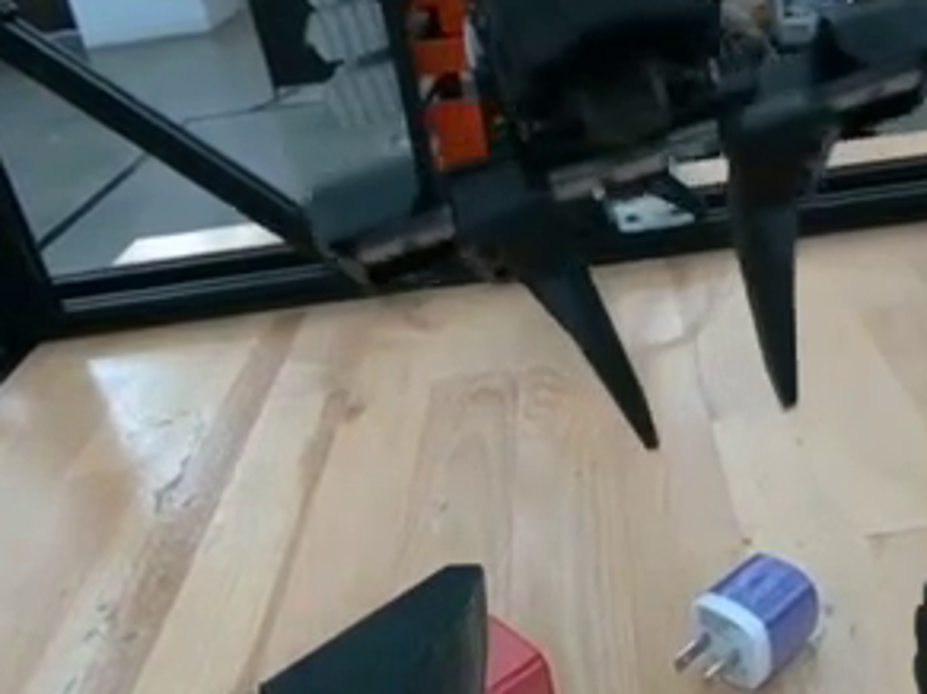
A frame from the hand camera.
<question>If the robot kept only the left half of the image, would the purple-and-white plug still be visible?
a: no
b: yes</question>
<answer>a: no</answer>
<question>Which side of the purple-and-white plug do I nudge, right or left, so it ends up farther from the middle of the image?
a: left
b: right</question>
<answer>a: left</answer>
